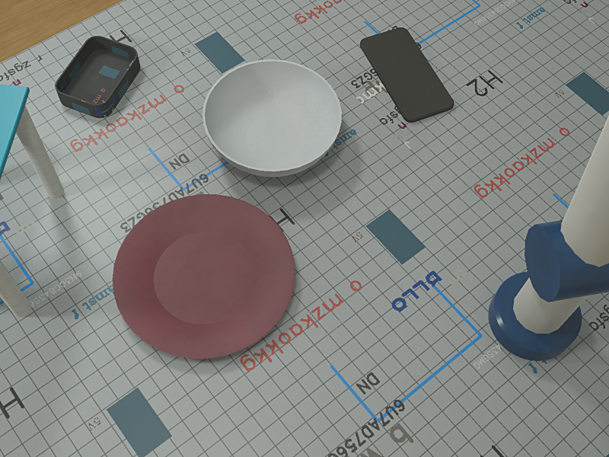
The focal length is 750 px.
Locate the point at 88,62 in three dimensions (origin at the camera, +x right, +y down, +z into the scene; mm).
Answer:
(-304, -233, 1059)

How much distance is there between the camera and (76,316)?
879 millimetres

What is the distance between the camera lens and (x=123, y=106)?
1028mm

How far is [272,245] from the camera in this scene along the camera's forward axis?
3.015ft

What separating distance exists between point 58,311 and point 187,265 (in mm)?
158

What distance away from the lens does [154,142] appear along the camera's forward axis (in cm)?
100.2

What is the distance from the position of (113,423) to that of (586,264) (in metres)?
0.518

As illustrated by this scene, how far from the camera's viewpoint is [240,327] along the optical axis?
86.8 centimetres

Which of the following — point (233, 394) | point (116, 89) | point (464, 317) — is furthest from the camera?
point (116, 89)

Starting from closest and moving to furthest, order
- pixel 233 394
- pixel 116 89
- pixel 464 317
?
pixel 233 394 → pixel 464 317 → pixel 116 89

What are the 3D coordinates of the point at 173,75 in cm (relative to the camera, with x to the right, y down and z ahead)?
(-18.4, -21.4, 105.7)

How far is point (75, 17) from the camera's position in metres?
2.277

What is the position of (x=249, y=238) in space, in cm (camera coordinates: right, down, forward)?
(-6.8, 1.2, 92.8)

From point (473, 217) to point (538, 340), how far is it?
18.7 cm

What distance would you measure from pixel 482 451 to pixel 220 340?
0.314 m

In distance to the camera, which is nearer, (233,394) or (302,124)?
(233,394)

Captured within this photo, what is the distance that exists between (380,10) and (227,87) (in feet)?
0.953

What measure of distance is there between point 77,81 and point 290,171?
1.132ft

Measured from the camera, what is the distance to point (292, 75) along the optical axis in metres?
1.015

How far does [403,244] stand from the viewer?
94.1 centimetres

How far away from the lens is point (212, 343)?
856mm

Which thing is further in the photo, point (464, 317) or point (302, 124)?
point (302, 124)

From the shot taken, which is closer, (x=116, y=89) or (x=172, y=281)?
(x=172, y=281)
